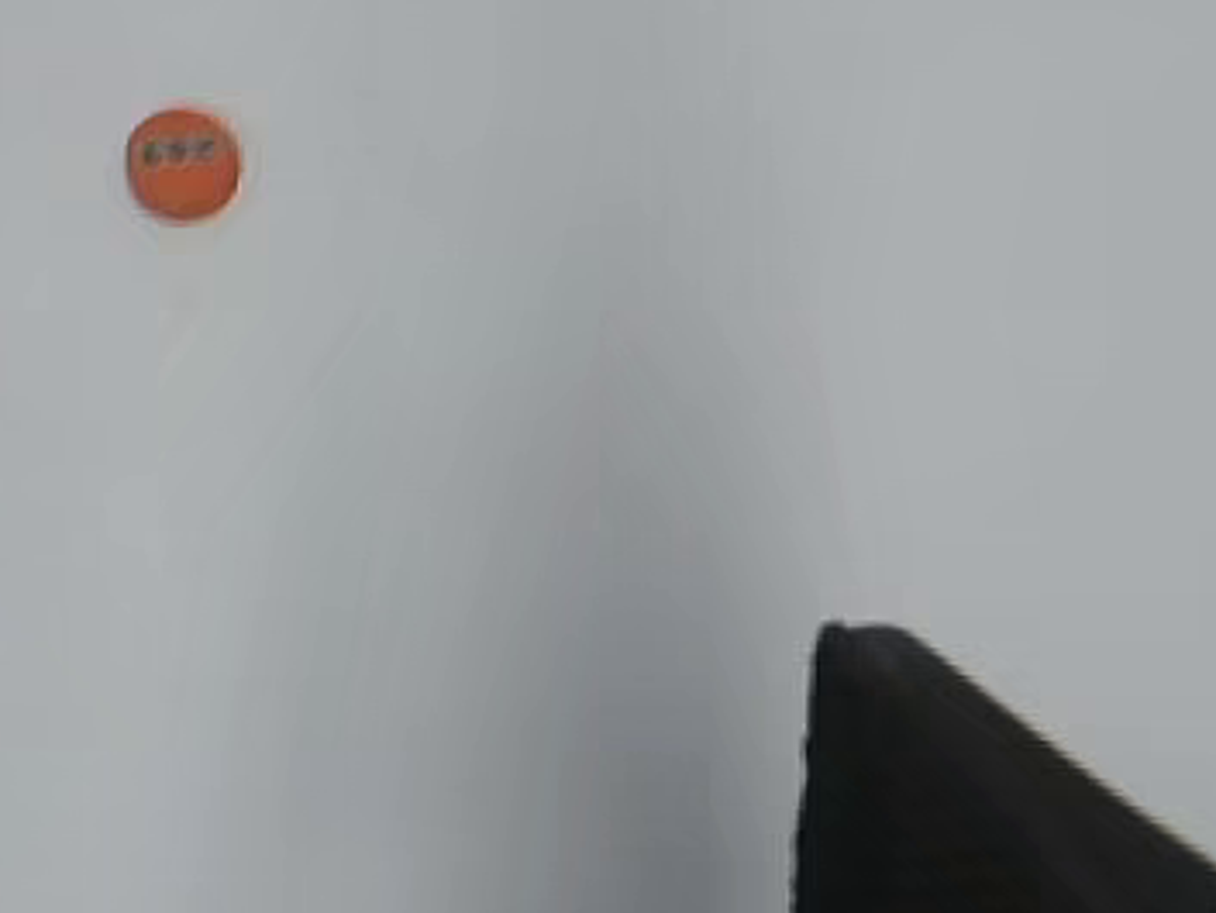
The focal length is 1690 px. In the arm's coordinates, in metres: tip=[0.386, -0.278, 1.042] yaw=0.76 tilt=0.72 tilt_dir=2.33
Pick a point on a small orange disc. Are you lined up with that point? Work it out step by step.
Small orange disc: pixel (177, 163)
Where the gripper would land, going straight down: (350, 877)
Offset right in the picture ≈ -0.045 m
Offset up in the picture ≈ 0.182 m
Picture right, in the arm's axes = (cos(yaw), sin(yaw)) = (cos(0.76), sin(0.76)) = (0.725, 0.689)
Picture up, in the arm's axes = (-sin(yaw), cos(yaw)) = (-0.689, 0.725)
Move = offset right × picture right + offset up × picture up = -0.045 × (0.725, 0.689) + 0.182 × (-0.689, 0.725) = (-0.158, 0.101) m
Target = tip + move = (0.386, -0.278) + (-0.158, 0.101) = (0.228, -0.177) m
Distance to move = √((-0.158)² + 0.101²) = 0.188 m
Lined up (within 0.02 m)? 0.188 ≥ 0.02, so no
